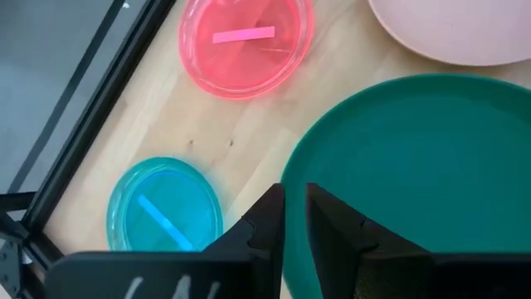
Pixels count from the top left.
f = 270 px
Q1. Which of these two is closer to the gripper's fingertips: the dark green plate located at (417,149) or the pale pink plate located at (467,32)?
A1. dark green plate

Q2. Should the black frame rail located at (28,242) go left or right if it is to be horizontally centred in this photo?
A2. right

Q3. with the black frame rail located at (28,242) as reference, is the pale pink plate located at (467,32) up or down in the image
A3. up

